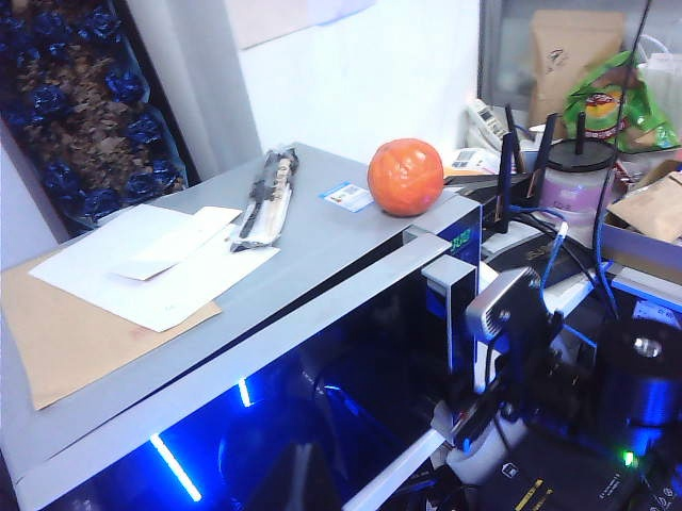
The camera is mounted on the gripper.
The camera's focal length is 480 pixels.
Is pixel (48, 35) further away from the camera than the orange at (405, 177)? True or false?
True.
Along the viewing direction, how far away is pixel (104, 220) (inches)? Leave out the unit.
26.9
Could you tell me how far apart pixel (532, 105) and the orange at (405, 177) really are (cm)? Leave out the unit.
80.9
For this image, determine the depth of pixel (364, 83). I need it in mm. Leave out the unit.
901
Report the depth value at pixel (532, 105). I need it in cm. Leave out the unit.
111.7
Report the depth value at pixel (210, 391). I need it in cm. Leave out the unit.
33.6
